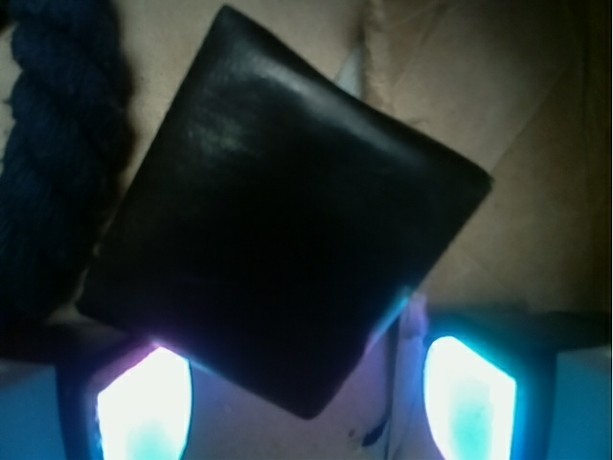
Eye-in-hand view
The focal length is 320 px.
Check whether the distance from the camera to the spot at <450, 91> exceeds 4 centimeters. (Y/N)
Y
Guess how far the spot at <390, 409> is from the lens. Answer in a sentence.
The depth is 7.2 centimeters.
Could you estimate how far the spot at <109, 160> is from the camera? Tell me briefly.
5.5 centimeters or so.
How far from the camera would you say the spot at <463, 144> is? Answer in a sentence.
The spot at <463, 144> sits about 6.4 centimeters away.
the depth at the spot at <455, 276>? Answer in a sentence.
The spot at <455, 276> sits about 6.8 centimeters away.
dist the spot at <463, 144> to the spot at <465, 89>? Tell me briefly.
Estimated: 1.1 centimeters.
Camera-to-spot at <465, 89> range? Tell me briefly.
Around 6.2 centimeters.
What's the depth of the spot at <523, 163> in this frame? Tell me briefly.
6.5 centimeters, roughly.
